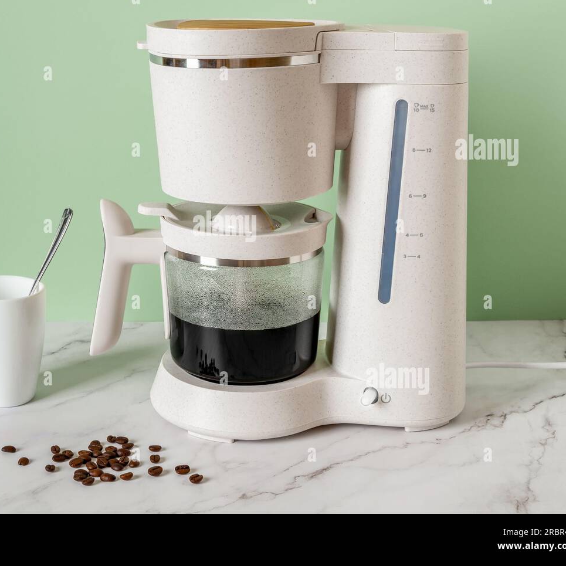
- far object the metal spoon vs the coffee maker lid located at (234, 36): metal spoon
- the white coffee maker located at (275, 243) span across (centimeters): 27.5
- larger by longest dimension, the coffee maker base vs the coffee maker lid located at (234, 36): coffee maker base
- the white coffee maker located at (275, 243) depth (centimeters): 95.3
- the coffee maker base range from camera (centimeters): 96.2
